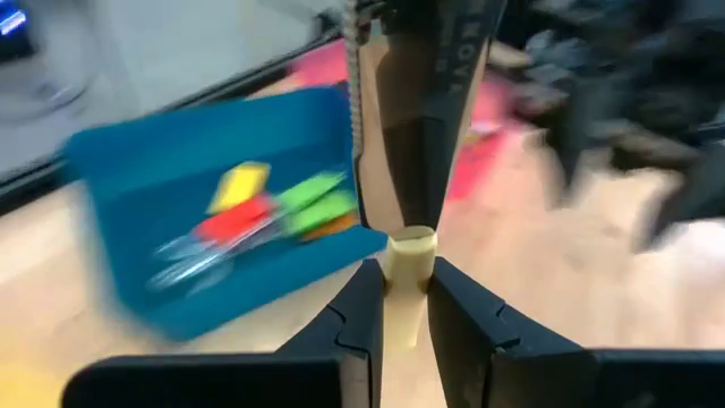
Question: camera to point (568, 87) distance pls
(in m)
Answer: Close to 0.219 metres.

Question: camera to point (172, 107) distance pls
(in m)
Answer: Close to 0.397 metres.

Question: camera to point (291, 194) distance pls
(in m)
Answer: Close to 0.341 metres.

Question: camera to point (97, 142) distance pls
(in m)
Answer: Close to 0.299 metres.

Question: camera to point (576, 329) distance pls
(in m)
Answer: Close to 0.325 metres.

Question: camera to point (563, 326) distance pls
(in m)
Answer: Close to 0.325 metres.

